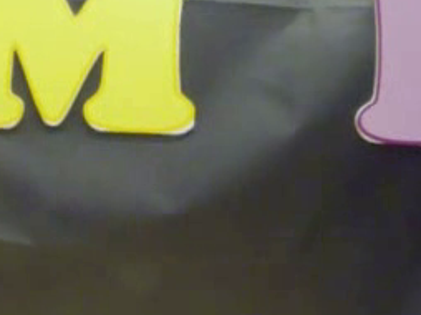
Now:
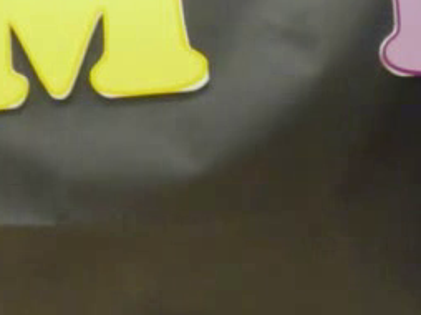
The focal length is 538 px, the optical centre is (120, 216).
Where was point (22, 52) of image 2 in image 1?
[22, 75]
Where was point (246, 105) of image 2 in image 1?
[225, 153]
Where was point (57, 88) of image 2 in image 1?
[50, 115]
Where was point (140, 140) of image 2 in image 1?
[122, 174]
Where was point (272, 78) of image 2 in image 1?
[252, 131]
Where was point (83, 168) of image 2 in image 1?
[65, 194]
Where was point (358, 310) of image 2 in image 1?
out of view
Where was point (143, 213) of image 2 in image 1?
[115, 242]
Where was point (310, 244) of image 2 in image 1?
[266, 286]
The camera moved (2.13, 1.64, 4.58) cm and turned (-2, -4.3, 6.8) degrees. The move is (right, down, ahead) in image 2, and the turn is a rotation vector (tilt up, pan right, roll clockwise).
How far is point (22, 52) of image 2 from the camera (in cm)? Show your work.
In image 1: (22, 75)
Lens distortion: too large to triangulate
Estimated depth ≈ 69.7 cm
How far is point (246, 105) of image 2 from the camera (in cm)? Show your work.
In image 1: (225, 153)
Lens distortion: too large to triangulate
Estimated depth ≈ 61.5 cm
